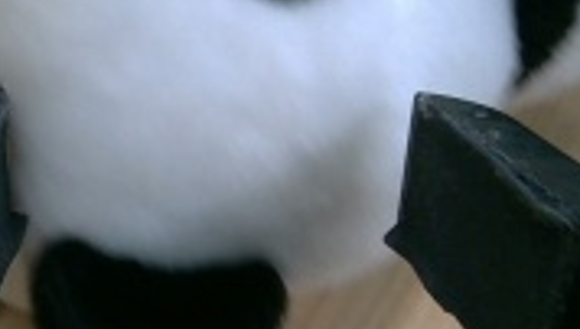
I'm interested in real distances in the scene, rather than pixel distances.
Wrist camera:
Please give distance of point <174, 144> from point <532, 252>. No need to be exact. Around 2 inches
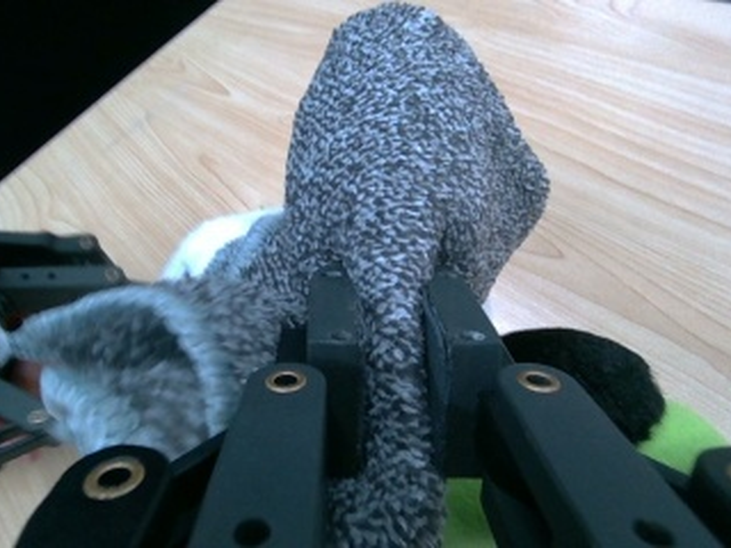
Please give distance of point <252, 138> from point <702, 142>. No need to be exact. Around 10 inches
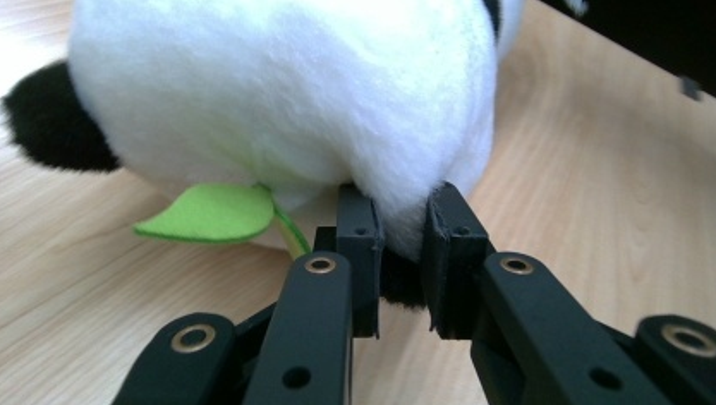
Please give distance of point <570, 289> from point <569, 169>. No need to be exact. Around 4 inches
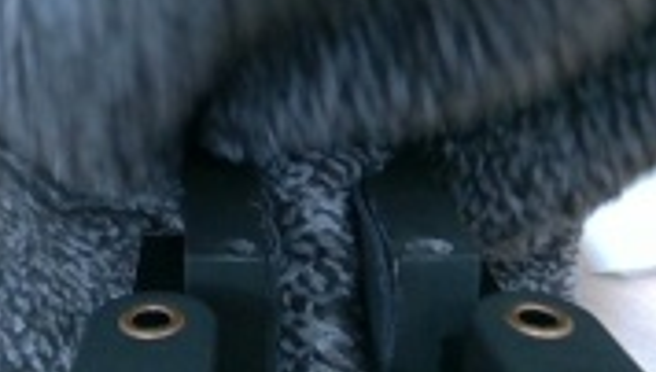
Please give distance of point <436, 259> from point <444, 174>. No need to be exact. Around 1 inch
